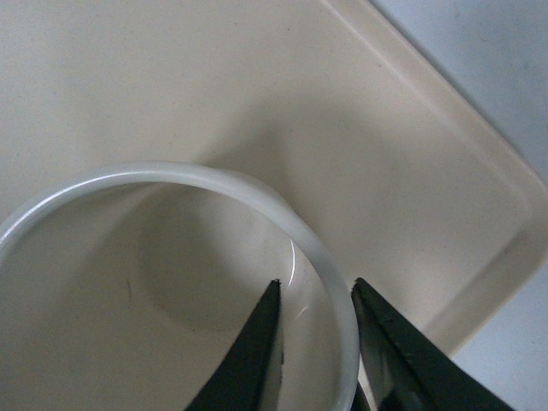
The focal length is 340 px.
Measured only along the gripper's pointing direction, how far away from the fingertips is the plate at pixel (411, 153)? -> around 80 mm
Measured only along the gripper's pointing direction, how far away from the fingertips is the mug at pixel (171, 282)? -> around 44 mm
Does reaching the plate at pixel (411, 153) mean moving the hand left or right? -> right
so is the mug at pixel (171, 282) left of the tool tip or what -> yes
